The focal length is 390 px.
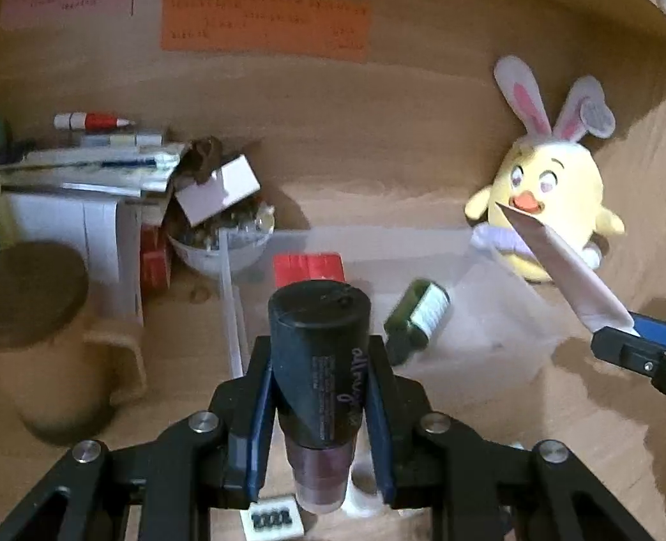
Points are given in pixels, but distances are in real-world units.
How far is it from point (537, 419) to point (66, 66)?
545 millimetres

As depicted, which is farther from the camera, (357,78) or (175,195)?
(357,78)

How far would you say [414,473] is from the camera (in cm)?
6.9

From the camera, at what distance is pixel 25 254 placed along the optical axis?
0.627 feet

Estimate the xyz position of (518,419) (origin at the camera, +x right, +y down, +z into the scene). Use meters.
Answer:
(0.158, 0.129, 0.291)

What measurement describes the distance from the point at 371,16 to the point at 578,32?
1.050 feet

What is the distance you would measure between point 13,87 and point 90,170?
0.175m

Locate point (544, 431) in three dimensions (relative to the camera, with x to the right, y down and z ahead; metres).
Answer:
(0.181, 0.140, 0.281)

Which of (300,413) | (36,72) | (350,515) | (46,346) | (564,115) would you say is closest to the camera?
(300,413)

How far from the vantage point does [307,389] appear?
0.094 m

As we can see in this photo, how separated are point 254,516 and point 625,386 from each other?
386 millimetres

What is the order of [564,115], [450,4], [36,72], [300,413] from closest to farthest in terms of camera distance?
[300,413], [36,72], [450,4], [564,115]

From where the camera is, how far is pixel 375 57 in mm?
371

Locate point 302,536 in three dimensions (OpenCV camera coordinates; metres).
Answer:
(-0.017, 0.164, 0.200)

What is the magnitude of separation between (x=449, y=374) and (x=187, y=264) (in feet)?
0.841

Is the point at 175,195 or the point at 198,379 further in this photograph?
the point at 175,195

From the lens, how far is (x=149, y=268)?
0.321 metres

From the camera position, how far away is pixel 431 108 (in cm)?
42.5

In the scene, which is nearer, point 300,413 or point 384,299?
point 300,413

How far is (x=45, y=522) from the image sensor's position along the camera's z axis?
4.6 centimetres

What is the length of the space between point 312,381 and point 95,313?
17.4 cm

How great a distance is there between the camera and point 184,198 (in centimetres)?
32.5

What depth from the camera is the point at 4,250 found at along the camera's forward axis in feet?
0.620
